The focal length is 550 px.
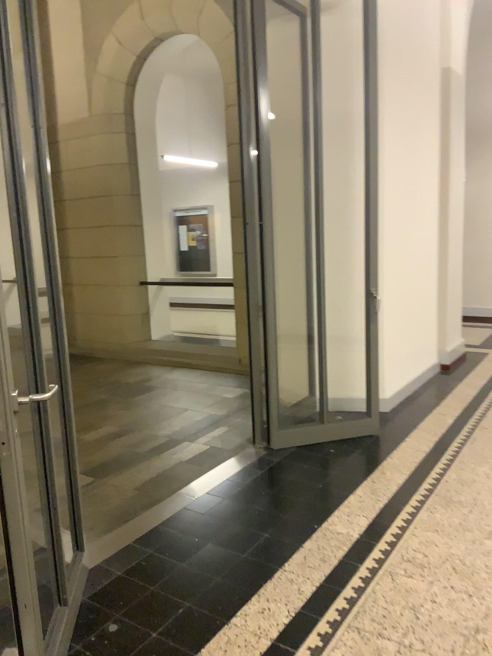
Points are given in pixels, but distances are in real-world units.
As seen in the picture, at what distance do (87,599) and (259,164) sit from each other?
2560 mm

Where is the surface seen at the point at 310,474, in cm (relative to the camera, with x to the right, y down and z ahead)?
(40, 95, 337)

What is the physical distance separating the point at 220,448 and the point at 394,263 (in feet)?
6.67

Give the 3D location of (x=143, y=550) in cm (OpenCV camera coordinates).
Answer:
(-48, 110, 260)

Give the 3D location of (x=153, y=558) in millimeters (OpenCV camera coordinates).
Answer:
(-424, 1107, 2539)

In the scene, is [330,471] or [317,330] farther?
[317,330]

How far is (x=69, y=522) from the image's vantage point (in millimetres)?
2182

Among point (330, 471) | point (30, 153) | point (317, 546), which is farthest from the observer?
point (330, 471)

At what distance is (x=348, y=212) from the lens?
169 inches

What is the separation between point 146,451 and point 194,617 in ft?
5.87

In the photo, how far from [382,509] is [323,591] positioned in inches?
30.3

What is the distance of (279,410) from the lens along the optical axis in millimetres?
4273

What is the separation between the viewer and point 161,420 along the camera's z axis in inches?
176

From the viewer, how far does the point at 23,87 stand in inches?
70.4

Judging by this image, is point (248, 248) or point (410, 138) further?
point (410, 138)

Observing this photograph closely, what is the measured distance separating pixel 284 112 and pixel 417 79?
123 cm

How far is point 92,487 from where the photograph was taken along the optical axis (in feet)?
10.8

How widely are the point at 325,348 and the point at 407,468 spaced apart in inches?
54.0

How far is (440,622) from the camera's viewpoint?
2.06 meters

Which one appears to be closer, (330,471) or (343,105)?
(330,471)

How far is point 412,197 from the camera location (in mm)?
4695

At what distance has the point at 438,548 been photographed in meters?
2.54

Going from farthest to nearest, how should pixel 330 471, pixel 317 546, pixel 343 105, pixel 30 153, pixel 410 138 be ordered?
pixel 410 138, pixel 343 105, pixel 330 471, pixel 317 546, pixel 30 153
